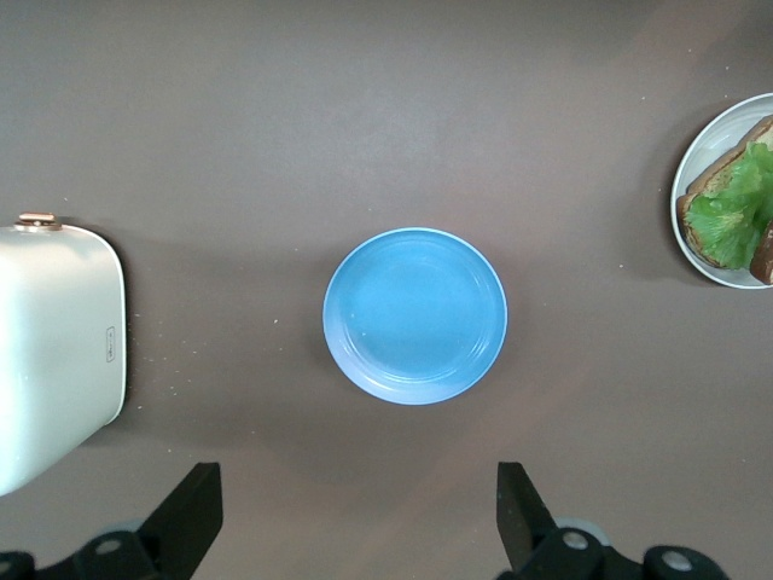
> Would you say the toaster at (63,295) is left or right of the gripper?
Left.
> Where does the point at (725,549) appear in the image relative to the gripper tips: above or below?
Below.
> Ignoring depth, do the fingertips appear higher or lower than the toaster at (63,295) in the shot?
Lower.
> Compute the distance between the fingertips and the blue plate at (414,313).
361 millimetres.
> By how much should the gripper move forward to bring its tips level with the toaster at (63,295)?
253 millimetres.
